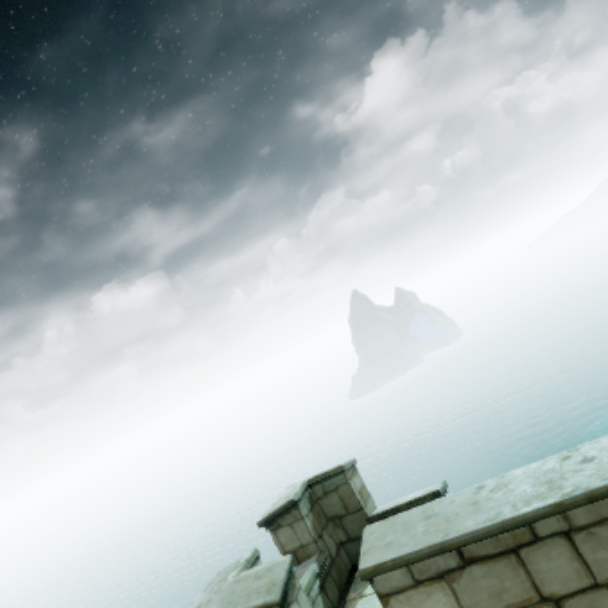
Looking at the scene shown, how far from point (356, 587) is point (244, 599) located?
2967 millimetres

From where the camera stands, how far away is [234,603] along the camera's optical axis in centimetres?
527

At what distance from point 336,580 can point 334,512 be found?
3.08ft

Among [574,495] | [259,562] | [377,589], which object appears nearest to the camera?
[574,495]

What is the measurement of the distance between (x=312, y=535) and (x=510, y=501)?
3878 mm

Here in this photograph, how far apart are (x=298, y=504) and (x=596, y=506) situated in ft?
14.2

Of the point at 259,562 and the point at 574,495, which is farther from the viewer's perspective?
the point at 259,562

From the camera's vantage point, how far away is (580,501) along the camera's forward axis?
4299mm

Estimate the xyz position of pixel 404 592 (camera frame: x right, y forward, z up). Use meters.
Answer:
(0.76, 4.71, -2.32)

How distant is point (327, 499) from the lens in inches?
330

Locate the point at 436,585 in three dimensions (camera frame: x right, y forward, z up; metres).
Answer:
(0.99, 4.64, -2.21)

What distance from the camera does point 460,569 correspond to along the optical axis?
181 inches

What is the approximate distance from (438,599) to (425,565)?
10.8 inches

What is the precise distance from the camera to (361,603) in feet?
23.8

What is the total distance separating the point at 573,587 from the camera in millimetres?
4384

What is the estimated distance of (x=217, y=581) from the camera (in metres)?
5.99

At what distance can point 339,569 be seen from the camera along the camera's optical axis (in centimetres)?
795

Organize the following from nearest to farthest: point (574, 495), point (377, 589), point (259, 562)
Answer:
point (574, 495) → point (377, 589) → point (259, 562)

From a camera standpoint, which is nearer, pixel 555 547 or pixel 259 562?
pixel 555 547

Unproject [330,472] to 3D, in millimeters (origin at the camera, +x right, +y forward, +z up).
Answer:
(319, 8336, -2446)

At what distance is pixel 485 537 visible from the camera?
4482 millimetres

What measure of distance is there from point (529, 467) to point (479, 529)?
2.45 ft

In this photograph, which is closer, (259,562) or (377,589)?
(377,589)
